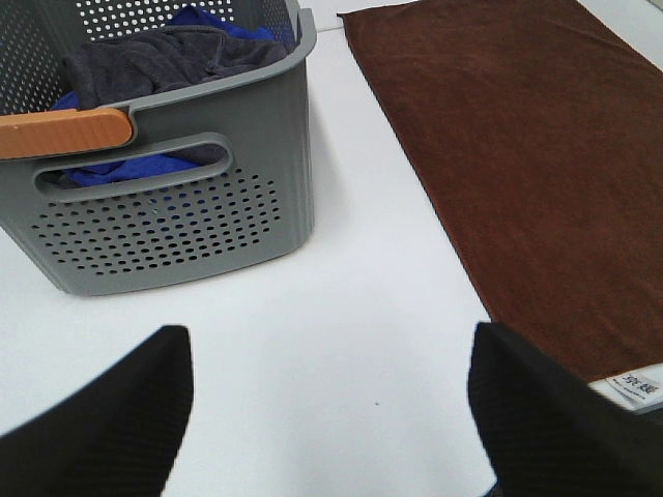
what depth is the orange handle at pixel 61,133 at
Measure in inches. 11.2 in
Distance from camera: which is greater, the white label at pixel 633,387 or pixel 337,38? pixel 337,38
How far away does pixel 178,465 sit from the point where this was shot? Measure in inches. 13.5 in
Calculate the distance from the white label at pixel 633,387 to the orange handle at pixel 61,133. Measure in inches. 15.8 in
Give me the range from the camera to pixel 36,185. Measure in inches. 12.5 in
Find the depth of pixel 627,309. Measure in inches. 15.7 in
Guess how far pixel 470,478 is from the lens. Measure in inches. 12.9 in
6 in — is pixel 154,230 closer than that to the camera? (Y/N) N
